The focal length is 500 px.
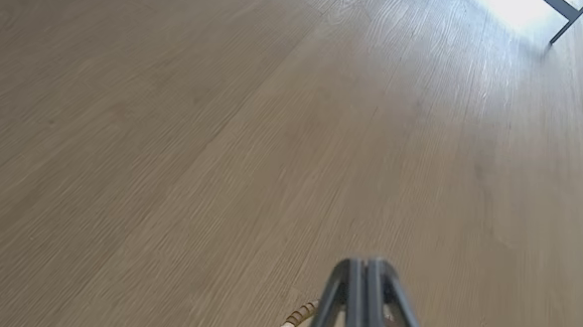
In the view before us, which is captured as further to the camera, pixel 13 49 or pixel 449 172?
pixel 449 172

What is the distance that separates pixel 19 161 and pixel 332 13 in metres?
0.685

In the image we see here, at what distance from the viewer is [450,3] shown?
138.1 cm

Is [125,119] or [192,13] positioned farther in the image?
[192,13]

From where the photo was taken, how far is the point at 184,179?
0.650m

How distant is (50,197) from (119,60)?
247mm

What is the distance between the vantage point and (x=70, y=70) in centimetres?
69.6

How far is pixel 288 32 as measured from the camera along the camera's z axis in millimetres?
954

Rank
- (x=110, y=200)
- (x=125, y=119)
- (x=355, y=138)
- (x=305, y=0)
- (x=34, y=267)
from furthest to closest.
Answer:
(x=305, y=0)
(x=355, y=138)
(x=125, y=119)
(x=110, y=200)
(x=34, y=267)

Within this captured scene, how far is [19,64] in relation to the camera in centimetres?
67.0

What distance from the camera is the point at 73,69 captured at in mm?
699

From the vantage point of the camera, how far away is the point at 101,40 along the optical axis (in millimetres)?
753

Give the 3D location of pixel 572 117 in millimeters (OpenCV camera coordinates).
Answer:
(772, -135, 1271)

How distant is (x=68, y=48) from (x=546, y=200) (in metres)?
0.882

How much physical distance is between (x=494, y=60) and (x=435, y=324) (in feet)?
2.867

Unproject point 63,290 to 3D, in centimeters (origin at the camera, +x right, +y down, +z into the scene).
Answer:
(-21.9, 12.5, 51.0)

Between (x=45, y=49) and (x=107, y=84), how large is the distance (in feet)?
0.272

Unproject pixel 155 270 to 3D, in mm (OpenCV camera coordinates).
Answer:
(-146, 117, 557)

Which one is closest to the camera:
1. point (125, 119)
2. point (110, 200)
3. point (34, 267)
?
point (34, 267)

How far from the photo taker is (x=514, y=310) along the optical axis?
28.52 inches

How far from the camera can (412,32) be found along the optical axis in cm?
116.7

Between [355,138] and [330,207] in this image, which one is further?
[355,138]

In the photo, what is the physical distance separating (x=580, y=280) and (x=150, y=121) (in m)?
0.788
